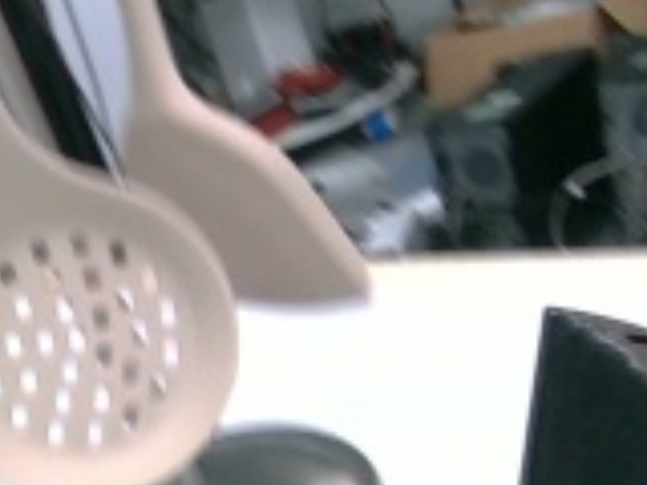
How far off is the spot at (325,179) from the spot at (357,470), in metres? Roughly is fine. 2.56 metres or so.
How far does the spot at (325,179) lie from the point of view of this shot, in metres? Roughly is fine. 2.90 metres or so.
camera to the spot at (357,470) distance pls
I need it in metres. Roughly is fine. About 0.36 metres from the camera.
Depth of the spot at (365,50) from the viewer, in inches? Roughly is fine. It's about 136 inches away.
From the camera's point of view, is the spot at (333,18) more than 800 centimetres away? no
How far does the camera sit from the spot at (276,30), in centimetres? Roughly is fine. Looks like 325 centimetres.
